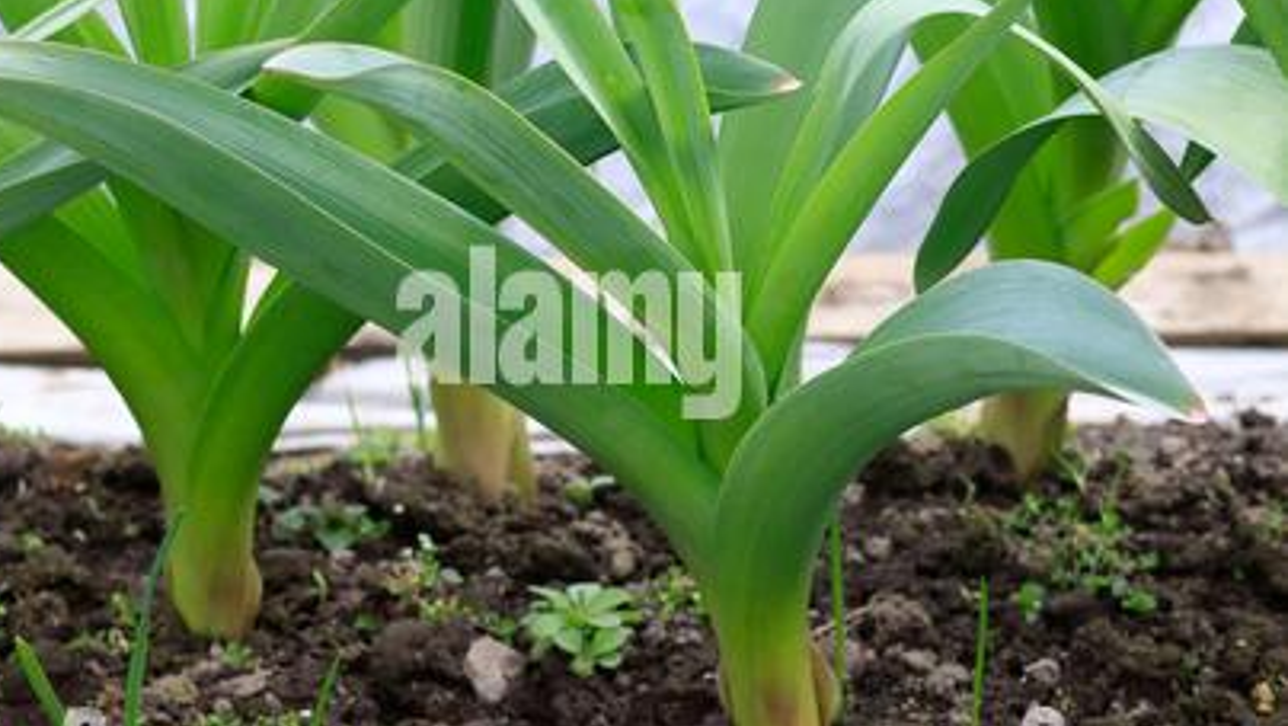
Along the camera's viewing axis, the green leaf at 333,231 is 109.1 centimetres out.
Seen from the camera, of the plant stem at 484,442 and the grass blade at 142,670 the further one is the plant stem.
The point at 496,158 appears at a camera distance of 110.3 centimetres.
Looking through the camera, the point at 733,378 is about 112.4 centimetres away.
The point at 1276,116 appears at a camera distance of 110.7 centimetres.
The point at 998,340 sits 100.7 centimetres from the camera.
